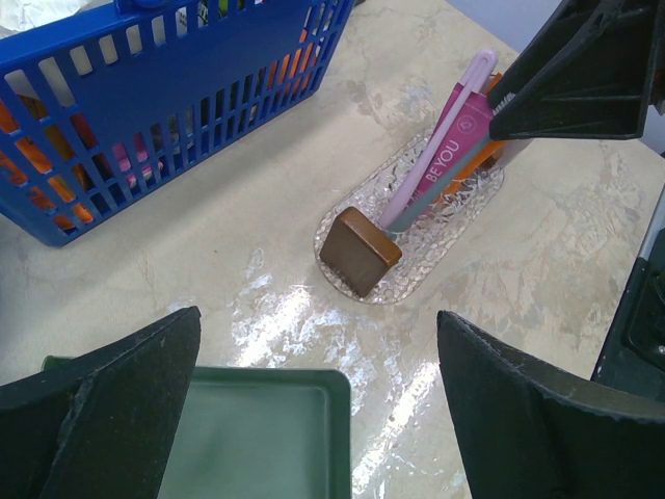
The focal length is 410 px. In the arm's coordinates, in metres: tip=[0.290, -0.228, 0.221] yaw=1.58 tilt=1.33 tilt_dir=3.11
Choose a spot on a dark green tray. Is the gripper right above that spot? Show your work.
Dark green tray: at (264, 434)
Going straight down, the gripper lands at: (276, 400)
Offset right in the picture ~ -0.008 m
Offset up in the picture ~ -0.025 m
Picture right, in the arm's axes = (cos(yaw), sin(yaw)) = (cos(1.58), sin(1.58)) = (-0.009, 1.000)
Picture up, in the arm's axes = (-sin(yaw), cos(yaw)) = (-1.000, -0.009)
Move = offset right * picture right + offset up * picture up = -0.008 * (-0.009, 1.000) + (-0.025) * (-1.000, -0.009) = (0.025, -0.008) m
Goal = tip + move = (0.290, -0.228) + (0.025, -0.008) = (0.315, -0.236) m
Distance to move = sqrt(0.025**2 + (-0.008)**2) = 0.026 m
Lined up (within 0.02 m)? 0.026 >= 0.02, so no
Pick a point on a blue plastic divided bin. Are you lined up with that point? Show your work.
Blue plastic divided bin: at (116, 101)
Going straight down, the gripper lands at: (276, 400)
Offset right in the picture ~ -0.124 m
Offset up in the picture ~ 0.159 m
Picture right, in the arm's axes = (cos(yaw), sin(yaw)) = (cos(1.58), sin(1.58)) = (-0.009, 1.000)
Picture up, in the arm's axes = (-sin(yaw), cos(yaw)) = (-1.000, -0.009)
Move = offset right * picture right + offset up * picture up = -0.124 * (-0.009, 1.000) + 0.159 * (-1.000, -0.009) = (-0.158, -0.125) m
Goal = tip + move = (0.290, -0.228) + (-0.158, -0.125) = (0.132, -0.353) m
Distance to move = sqrt((-0.158)**2 + (-0.125)**2) = 0.201 m
Lined up (within 0.02 m)? 0.201 >= 0.02, so no
